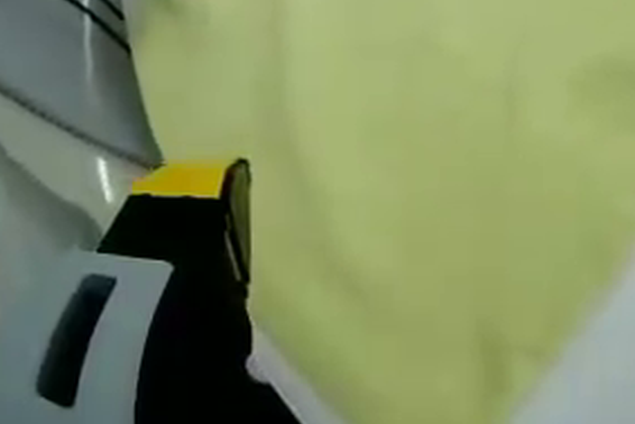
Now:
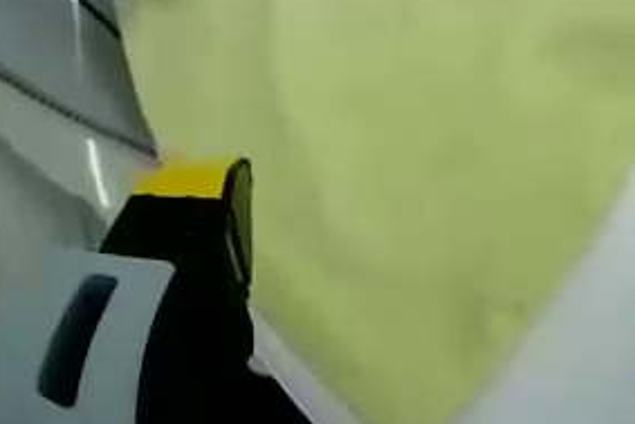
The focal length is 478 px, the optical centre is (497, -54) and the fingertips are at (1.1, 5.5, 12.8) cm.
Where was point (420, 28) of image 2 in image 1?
[438, 58]
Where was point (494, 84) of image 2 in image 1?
[515, 118]
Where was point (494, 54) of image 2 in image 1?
[516, 88]
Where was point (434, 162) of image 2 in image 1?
[450, 197]
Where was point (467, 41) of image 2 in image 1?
[488, 74]
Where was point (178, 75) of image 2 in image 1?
[187, 96]
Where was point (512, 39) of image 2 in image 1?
[535, 73]
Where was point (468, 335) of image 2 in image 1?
[483, 373]
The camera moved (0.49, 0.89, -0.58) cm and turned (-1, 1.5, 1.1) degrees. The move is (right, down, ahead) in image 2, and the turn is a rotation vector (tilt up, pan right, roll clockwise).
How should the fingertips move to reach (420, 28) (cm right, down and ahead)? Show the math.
In image 1: (438, 58)
Lens distortion: small
With the camera's turn undone = (438, 58) rotated by (1, -1.5, -1.1) degrees = (428, 51)
Disparity in y = 51 - 28 = 23 px
Pixels from centre = 51 - (-54) = 105 px
Depth = (focal length * move down - pixels from centre * move ahead) / disparity = (478 * 0.89 - 105 * (-0.58)) / 23 = (425.42 - (-60.9)) / 23 = 486.32 / 23 = 21.1 cm
Right of the camera = (x - centre x) * depth / focal length = (420 - 497) * 21.1 / 478 = -3.4 cm
Down from the camera = (y - centre y) * depth / focal length = (28 - (-54)) * 21.1 / 478 = 3.6 cm
Offset = (right, down, depth) - fingertips = (-3.4, 3.6, 21.1) - (1.1, 5.5, 12.8) = (-4.5, -1.9, 8.3) cm
Between the fingers? no
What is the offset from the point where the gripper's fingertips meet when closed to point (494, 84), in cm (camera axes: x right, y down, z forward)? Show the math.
In image 1: (515, 118)
Lens distortion: too large to triangulate
Depth by eye ≈ 17.3 cm
Right of the camera = (x - centre x) * depth / focal length = (494 - 497) * 17.3 / 478 = -0.1 cm
Down from the camera = (y - centre y) * depth / focal length = (84 - (-54)) * 17.3 / 478 = 5.0 cm
Offset = (right, down, depth) - fingertips = (-0.1, 5.0, 17.3) - (1.1, 5.5, 12.8) = (-1.2, -0.5, 4.5) cm
Between the fingers? no
